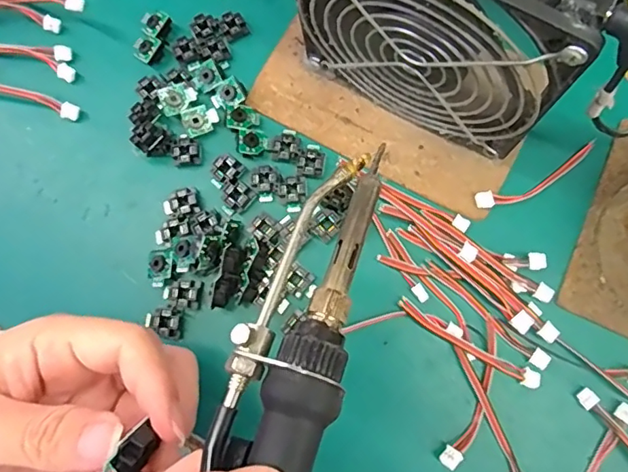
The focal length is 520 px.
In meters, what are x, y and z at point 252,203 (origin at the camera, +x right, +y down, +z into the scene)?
(-0.032, -0.017, 0.275)

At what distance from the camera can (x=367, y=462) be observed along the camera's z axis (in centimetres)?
25.6

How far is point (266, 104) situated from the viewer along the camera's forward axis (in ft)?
0.934

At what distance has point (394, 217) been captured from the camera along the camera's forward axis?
26.7 centimetres

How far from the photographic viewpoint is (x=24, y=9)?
0.294m

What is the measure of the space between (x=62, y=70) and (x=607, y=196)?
0.302m

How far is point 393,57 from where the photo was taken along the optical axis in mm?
224

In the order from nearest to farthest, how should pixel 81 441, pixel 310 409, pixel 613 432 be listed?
pixel 310 409
pixel 81 441
pixel 613 432

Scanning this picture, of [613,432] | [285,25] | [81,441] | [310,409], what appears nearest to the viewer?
[310,409]

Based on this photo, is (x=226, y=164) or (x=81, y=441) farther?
(x=226, y=164)

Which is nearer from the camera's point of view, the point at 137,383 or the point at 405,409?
the point at 137,383

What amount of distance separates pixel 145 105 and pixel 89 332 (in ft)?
0.446

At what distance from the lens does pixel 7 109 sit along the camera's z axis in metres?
0.298

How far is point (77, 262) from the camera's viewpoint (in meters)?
0.278

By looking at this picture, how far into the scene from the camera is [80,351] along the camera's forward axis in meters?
0.192

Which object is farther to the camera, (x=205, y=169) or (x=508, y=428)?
(x=205, y=169)

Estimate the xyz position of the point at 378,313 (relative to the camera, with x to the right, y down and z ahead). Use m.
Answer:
(0.032, 0.038, 0.262)

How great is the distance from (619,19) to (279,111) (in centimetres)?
17.7

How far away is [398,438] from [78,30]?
0.929 ft

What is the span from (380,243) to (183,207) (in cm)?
10.2

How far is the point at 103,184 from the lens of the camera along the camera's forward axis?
0.285m

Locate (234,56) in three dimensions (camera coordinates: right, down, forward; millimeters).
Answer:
(-45, -102, 293)

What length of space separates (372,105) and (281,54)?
0.195 ft
